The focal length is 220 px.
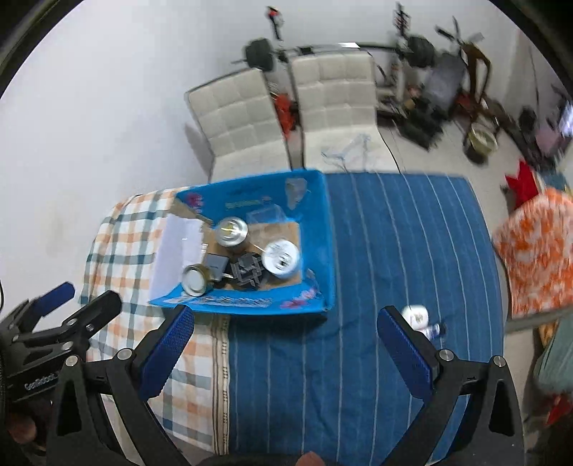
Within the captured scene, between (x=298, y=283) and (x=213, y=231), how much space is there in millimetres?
249

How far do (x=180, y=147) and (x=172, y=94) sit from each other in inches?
12.81

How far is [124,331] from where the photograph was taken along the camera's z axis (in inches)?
18.37

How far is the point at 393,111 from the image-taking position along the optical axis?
1.536 metres

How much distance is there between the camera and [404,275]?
38.8 centimetres

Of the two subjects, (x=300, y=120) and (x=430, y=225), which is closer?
(x=430, y=225)

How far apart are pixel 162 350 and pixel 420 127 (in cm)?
189.7

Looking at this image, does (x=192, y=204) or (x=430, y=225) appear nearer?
(x=430, y=225)

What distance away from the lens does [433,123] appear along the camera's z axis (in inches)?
46.51

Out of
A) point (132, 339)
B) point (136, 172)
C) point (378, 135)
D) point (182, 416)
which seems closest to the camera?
point (182, 416)

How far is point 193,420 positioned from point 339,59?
53.70 inches

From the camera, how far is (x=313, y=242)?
396 millimetres

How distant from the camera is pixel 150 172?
0.853m

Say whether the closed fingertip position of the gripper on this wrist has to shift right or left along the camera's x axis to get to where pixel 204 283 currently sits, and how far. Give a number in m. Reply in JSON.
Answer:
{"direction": "left", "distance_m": 0.160}

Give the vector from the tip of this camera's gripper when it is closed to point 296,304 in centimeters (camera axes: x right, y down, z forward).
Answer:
(1.7, 5.6, 19.2)

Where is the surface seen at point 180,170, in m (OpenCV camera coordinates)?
(-0.575, -0.407, 1.082)

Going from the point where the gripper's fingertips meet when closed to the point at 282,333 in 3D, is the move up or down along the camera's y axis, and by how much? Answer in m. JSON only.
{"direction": "down", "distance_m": 0.134}

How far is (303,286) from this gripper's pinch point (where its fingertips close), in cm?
27.0

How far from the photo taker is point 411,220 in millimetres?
429

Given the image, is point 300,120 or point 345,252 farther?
point 300,120

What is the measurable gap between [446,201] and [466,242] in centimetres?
11.3

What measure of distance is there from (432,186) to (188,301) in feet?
2.016

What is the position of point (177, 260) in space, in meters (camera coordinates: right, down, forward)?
(-0.242, 0.038, 0.456)

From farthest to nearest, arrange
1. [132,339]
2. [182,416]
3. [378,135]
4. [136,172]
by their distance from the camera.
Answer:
1. [378,135]
2. [136,172]
3. [132,339]
4. [182,416]

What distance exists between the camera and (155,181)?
2.929 feet

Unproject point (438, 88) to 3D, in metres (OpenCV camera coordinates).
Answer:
(1.195, -1.195, 1.060)

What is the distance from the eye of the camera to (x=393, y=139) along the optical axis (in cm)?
149.1
